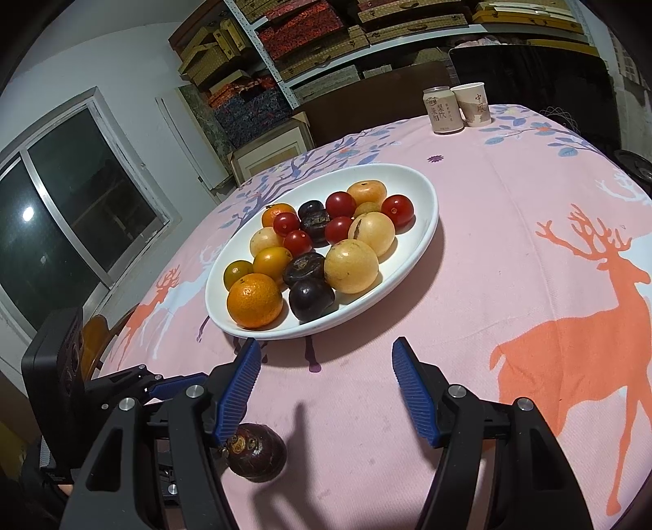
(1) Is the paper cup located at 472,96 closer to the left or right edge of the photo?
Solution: right
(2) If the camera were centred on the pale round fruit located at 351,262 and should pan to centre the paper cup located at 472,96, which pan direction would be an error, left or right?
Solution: left
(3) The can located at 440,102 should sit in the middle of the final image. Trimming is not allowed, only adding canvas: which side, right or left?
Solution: right
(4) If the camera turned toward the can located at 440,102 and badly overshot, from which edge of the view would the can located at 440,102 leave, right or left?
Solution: left
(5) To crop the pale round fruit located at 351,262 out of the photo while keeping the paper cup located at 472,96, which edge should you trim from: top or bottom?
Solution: bottom
